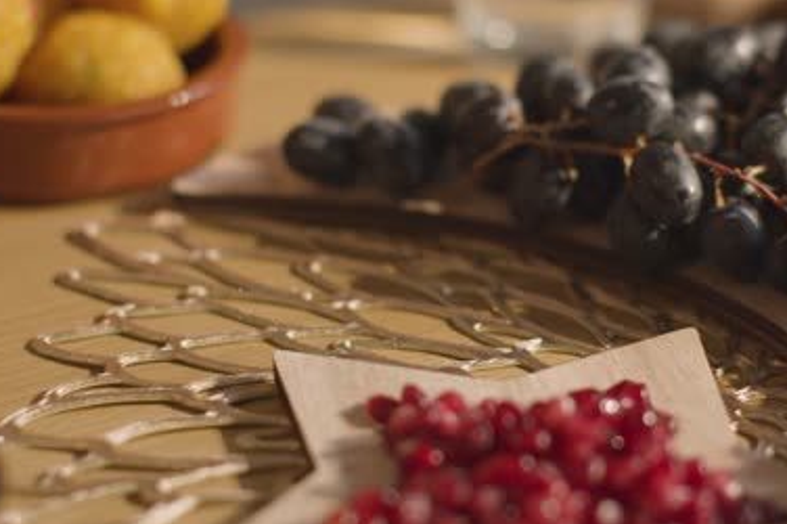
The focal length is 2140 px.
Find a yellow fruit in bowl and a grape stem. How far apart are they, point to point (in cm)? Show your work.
Yellow fruit in bowl: pixel (99, 61), depth ≈ 56.9 cm
Grape stem: pixel (626, 151), depth ≈ 52.8 cm
Difference in the image plane ≈ 13.9 cm
Depth difference = 56.9 - 52.8 = 4.1 cm
Total distance = √(difference in the image plane² + depth difference²) = √(13.9² + 4.1²) = 14.5 cm
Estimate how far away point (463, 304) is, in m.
0.536
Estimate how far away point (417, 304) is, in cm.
53.1
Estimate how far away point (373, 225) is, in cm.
57.2
